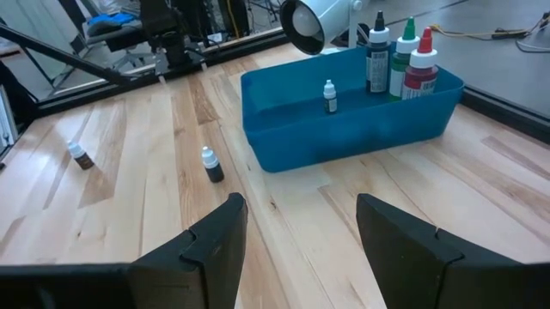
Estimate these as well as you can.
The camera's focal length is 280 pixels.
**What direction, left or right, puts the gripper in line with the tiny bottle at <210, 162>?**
left

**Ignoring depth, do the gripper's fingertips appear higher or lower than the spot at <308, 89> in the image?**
lower

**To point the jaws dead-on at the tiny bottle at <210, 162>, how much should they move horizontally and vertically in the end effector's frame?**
left by 0.089 m, down by 0.070 m

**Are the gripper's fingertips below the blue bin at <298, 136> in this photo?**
yep

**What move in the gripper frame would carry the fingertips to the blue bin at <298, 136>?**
right by 0.015 m, down by 0.034 m, forward by 0.203 m

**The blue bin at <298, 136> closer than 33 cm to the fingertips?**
yep

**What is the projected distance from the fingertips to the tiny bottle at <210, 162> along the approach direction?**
0.217 m

